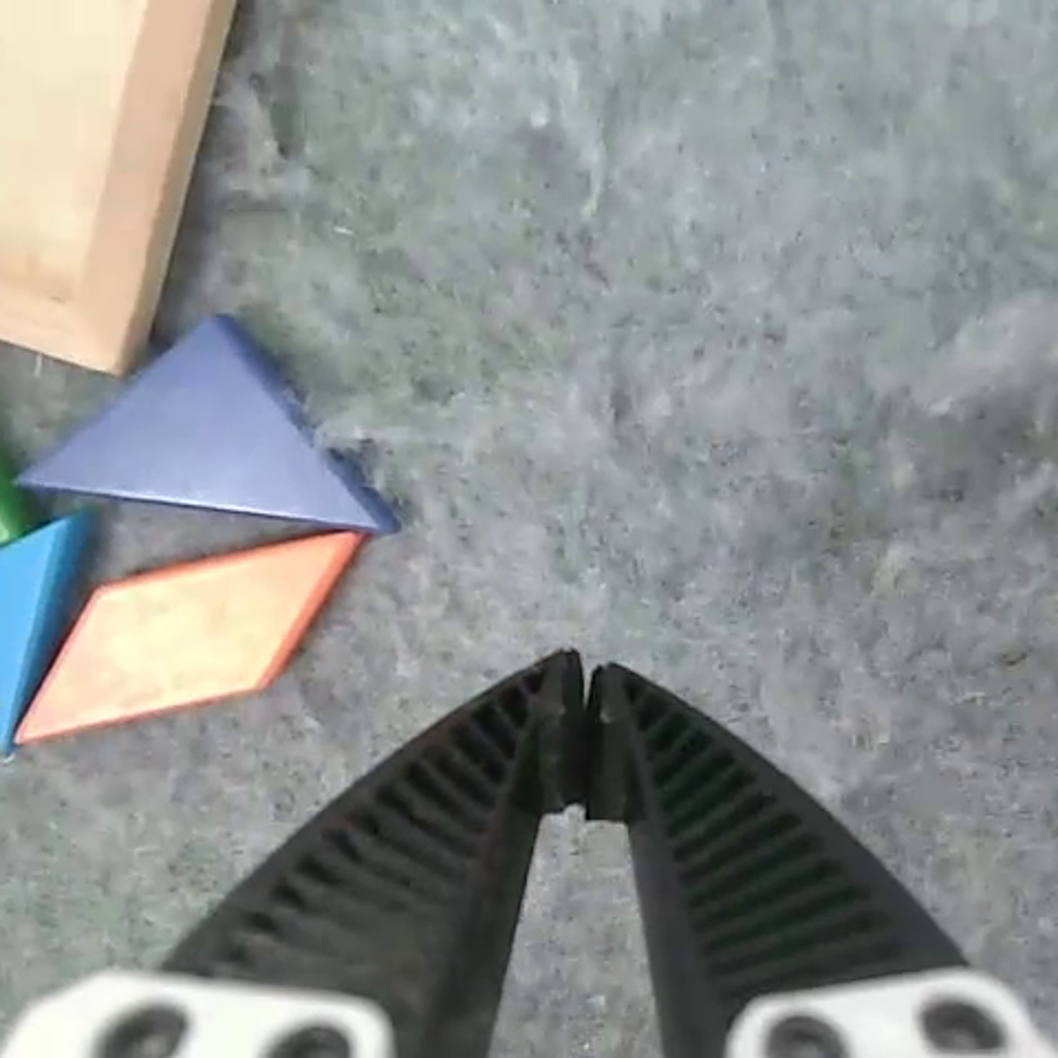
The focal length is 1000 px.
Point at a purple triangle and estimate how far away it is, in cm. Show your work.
Position in the image: (210, 441)
Edges: (207, 508), (231, 320)
Size in the image = sqrt((231 - 207)^2 + (508 - 320)^2) = 190 px
Actual size ≈ 3.4 cm
Distance from the camera = focal length * actual size / size in the image = 1000 * 3.4 / 190 = 17.9 cm
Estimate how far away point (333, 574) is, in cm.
18.8
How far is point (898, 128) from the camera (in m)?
0.183
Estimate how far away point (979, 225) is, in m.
0.187
